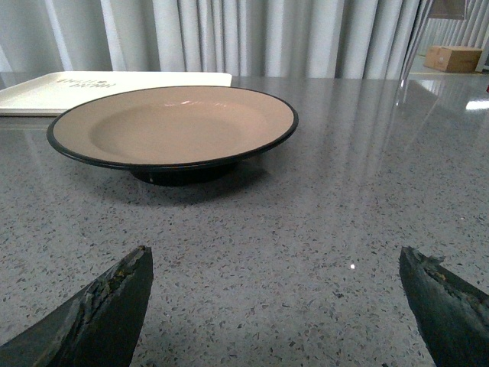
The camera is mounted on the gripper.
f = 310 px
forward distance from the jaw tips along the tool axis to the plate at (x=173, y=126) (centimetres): 25.6
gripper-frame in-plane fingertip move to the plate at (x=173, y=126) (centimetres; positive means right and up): (-9.0, -4.3)
